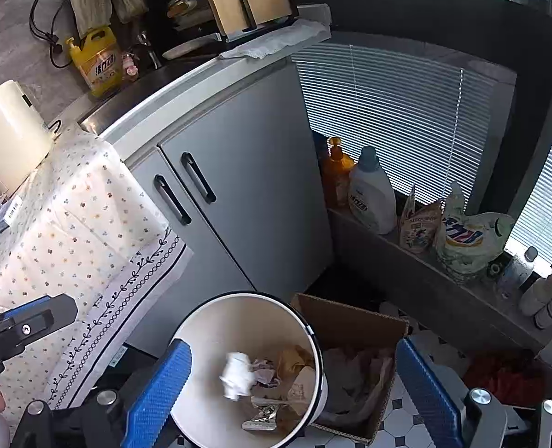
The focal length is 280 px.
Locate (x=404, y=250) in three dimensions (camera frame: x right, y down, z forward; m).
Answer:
(0.358, 0.068, 0.733)

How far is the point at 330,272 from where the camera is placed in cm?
110.1

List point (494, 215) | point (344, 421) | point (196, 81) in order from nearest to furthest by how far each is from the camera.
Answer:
1. point (196, 81)
2. point (494, 215)
3. point (344, 421)

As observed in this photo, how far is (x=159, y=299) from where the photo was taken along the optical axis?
0.570 metres

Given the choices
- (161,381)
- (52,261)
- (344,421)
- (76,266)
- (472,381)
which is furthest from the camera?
(472,381)

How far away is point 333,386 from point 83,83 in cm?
121.8

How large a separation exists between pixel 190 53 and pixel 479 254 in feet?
2.780

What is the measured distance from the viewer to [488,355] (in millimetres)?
673

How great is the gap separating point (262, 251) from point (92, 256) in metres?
0.451

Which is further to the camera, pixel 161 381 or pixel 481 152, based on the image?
pixel 481 152

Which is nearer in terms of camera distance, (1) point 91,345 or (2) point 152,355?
(1) point 91,345

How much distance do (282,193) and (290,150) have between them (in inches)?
4.33

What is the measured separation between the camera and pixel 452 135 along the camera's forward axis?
20.87 inches

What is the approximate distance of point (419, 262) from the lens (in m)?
0.708

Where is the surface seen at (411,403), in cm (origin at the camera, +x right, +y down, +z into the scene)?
(47.3, 61.4, 75.7)

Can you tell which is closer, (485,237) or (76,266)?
(76,266)

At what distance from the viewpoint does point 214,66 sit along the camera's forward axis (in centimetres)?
46.7

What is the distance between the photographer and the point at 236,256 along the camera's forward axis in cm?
68.9

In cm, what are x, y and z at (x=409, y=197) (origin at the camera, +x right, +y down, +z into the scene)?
(35.1, -7.7, 68.9)

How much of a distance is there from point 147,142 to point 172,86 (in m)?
0.129

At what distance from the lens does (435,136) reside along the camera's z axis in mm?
571

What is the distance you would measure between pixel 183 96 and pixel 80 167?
19.2cm

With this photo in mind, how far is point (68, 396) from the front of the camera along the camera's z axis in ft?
1.328
